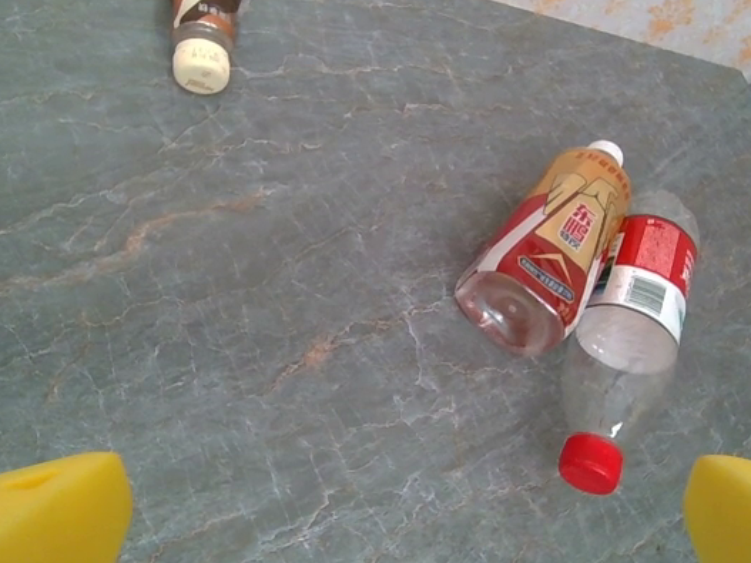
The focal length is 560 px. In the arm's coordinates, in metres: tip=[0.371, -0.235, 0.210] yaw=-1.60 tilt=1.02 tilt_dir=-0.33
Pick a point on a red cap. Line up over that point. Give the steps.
Red cap: pixel (592, 461)
Going straight down, the gripper lands at: (224, 544)
Gap right in the picture ≈ 0.173 m
Gap up in the picture ≈ 0.039 m
Picture right, in the arm's axes = (cos(yaw), sin(yaw)) = (cos(-1.60), sin(-1.60)) = (-0.029, -1.000)
Picture up, in the arm's axes = (-sin(yaw), cos(yaw)) = (1.000, -0.029)
Move = gap right × picture right + gap up × picture up = 0.173 × (-0.029, -1.000) + 0.039 × (1.000, -0.029) = (0.034, -0.174) m
Target = tip + move = (0.371, -0.235) + (0.034, -0.174) = (0.405, -0.409) m
Distance to move = √(0.034² + (-0.174)²) = 0.177 m
Lined up already (within 0.02 m)? 0.177 ≥ 0.02, so no
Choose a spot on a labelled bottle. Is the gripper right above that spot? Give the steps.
Labelled bottle: pixel (525, 290)
Going straight down, the gripper lands at: (224, 544)
Gap right in the picture ≈ 0.132 m
Gap up in the picture ≈ 0.125 m
Picture right, in the arm's axes = (cos(yaw), sin(yaw)) = (cos(-1.60), sin(-1.60)) = (-0.029, -1.000)
Picture up, in the arm's axes = (-sin(yaw), cos(yaw)) = (1.000, -0.029)
Move = gap right × picture right + gap up × picture up = 0.132 × (-0.029, -1.000) + 0.125 × (1.000, -0.029) = (0.121, -0.136) m
Target = tip + move = (0.371, -0.235) + (0.121, -0.136) = (0.492, -0.371) m
Distance to move = √(0.121² + (-0.136)²) = 0.182 m
Lined up (within 0.02 m)? 0.182 ≥ 0.02, so no
